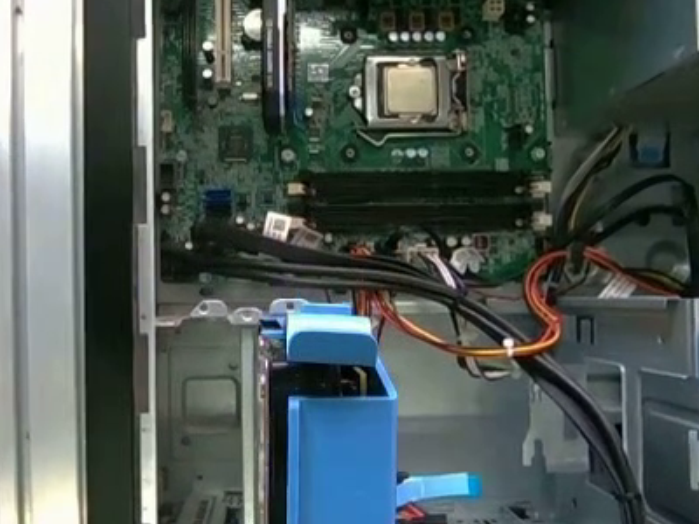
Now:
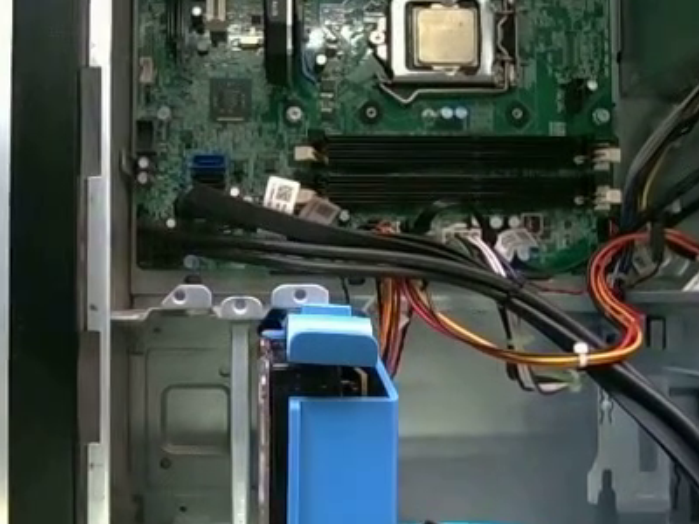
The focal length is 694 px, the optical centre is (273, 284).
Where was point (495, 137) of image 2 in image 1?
[451, 172]
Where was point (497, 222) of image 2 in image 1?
[452, 242]
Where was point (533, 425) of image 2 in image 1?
[482, 406]
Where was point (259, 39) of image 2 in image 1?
[258, 95]
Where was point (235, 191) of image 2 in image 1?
[240, 219]
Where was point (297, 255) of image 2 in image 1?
[290, 273]
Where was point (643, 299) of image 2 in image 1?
[570, 303]
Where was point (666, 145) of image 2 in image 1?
[590, 177]
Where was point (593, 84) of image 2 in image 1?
[529, 128]
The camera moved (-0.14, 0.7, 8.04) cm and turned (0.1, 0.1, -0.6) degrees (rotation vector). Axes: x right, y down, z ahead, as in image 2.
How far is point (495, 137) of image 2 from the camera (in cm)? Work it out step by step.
Same point in image 1: (451, 172)
Lens distortion: small
Corrected for the turn = (451, 172) rotated by (-0.1, -0.1, 0.6) degrees = (451, 175)
Disparity in x = 451 - 495 = -44 px
Pixels from centre = 451 - 273 = 178 px
Depth = (focal length × move right - pixels from centre × move ahead) / disparity = (694 × (-0.14) - 178 × 8.04) / (-44) = (-97.16 - 1431.12) / (-44) = -1528.28 / (-44) = 34.7 cm
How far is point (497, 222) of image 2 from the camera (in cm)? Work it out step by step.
Same point in image 1: (452, 242)
Lens distortion: small
Corrected for the turn = (452, 242) rotated by (-0.1, -0.1, 0.6) degrees = (451, 245)
Disparity in x = 451 - 497 = -46 px
Pixels from centre = 451 - 273 = 178 px
Depth = (focal length × move right - pixels from centre × move ahead) / disparity = (694 × (-0.14) - 178 × 8.04) / (-46) = (-97.16 - 1431.12) / (-46) = -1528.28 / (-46) = 33.2 cm
